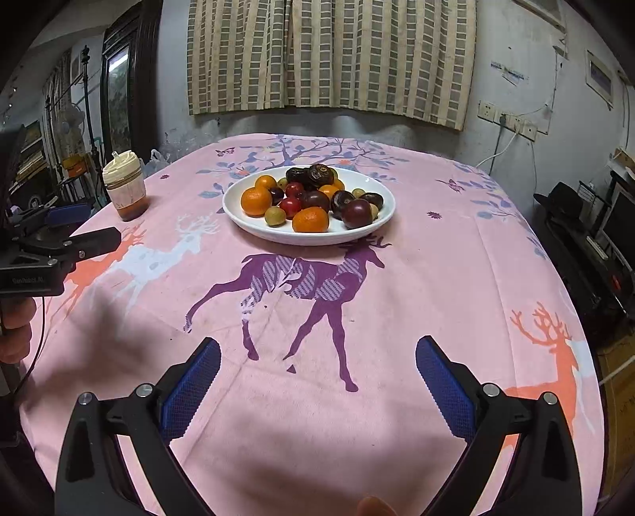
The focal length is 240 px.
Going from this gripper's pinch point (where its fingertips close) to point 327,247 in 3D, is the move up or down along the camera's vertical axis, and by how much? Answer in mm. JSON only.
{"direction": "up", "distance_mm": 65}

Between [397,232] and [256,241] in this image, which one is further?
[397,232]

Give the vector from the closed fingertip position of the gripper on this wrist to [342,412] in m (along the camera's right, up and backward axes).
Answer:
(0.016, -0.066, -0.026)

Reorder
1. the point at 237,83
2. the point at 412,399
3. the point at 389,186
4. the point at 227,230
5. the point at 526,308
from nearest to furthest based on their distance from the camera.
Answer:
1. the point at 412,399
2. the point at 526,308
3. the point at 227,230
4. the point at 389,186
5. the point at 237,83

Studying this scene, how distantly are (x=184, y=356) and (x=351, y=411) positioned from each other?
14.6 centimetres

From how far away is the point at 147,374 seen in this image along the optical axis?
16.2 cm

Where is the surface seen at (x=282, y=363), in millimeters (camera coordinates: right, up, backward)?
(-30, -75, -186)

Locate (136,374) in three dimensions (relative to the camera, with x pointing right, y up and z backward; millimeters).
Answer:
(-164, -93, -160)

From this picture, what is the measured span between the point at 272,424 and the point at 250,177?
38.0 centimetres

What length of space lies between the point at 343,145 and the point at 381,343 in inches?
22.84

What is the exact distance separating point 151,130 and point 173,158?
345 mm

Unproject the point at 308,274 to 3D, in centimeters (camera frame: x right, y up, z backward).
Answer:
(-1.2, -0.5, -26.2)

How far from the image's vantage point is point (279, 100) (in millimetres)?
838

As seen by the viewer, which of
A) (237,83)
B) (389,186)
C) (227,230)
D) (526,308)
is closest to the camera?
(526,308)

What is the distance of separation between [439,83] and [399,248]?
913mm

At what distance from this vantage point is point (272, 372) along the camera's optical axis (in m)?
0.180

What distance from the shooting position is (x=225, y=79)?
89.8 centimetres

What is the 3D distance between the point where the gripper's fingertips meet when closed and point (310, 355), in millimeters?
73

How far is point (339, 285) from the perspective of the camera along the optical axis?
0.823 feet

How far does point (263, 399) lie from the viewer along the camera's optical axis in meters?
0.161

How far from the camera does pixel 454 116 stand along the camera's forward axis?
0.735 m

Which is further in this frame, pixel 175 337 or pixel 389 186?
pixel 389 186

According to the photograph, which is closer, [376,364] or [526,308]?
[376,364]

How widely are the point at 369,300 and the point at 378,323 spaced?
0.028 metres

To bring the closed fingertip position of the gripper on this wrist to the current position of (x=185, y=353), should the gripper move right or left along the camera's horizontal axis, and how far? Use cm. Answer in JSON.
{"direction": "left", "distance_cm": 11.9}

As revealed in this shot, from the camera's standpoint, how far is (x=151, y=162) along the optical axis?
102.0 cm

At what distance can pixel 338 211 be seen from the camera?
12.73 inches
